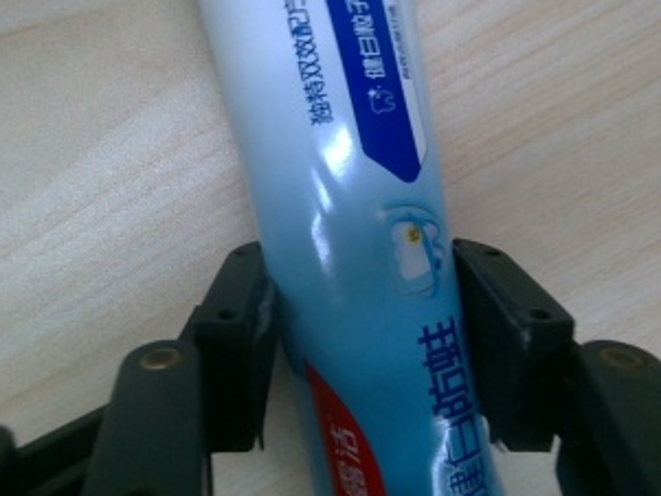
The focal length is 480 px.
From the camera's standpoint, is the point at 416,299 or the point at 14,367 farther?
the point at 14,367

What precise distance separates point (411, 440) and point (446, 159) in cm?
6.7

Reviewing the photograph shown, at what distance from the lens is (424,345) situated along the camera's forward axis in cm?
7.6

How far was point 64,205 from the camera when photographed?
0.104 metres

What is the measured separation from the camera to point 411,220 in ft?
0.250

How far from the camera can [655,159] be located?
0.121m

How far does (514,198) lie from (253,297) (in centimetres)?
7.4

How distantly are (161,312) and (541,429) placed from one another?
0.262 feet

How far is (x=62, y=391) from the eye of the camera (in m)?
0.107

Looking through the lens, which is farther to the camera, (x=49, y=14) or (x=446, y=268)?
(x=49, y=14)

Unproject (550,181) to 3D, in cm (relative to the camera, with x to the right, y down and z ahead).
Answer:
(5.4, -1.6, 11.8)

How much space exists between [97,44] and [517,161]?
0.100 m

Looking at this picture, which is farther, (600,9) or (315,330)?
(600,9)

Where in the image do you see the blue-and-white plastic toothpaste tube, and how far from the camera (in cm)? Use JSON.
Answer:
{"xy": [359, 238], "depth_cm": 7.5}

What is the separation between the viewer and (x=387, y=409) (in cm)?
7.6

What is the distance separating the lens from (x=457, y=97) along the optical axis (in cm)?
11.4

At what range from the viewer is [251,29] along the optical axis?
0.247 ft

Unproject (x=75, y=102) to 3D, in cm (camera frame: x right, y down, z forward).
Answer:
(-5.6, -3.2, 10.3)
